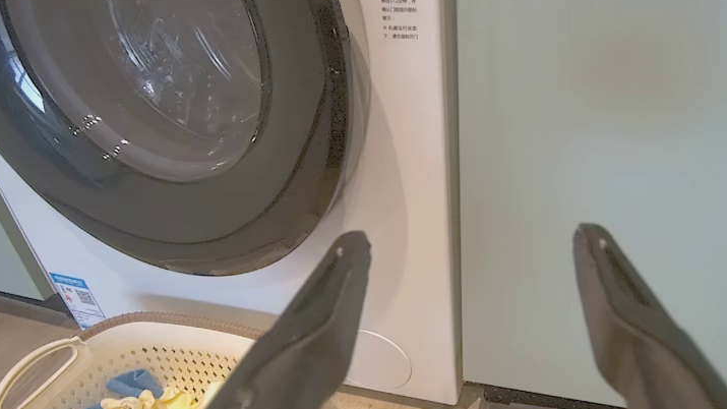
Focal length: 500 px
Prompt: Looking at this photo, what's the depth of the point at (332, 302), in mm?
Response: The point at (332, 302) sits about 89 mm away.

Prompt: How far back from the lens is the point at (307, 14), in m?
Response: 0.380 m or so.

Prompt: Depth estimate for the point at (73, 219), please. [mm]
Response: Roughly 629 mm.

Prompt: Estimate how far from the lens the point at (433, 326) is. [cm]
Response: The camera is 56.4 cm from the point at (433, 326).

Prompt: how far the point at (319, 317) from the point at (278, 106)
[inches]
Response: approx 15.0 in

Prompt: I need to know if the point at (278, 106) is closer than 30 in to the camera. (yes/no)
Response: Yes

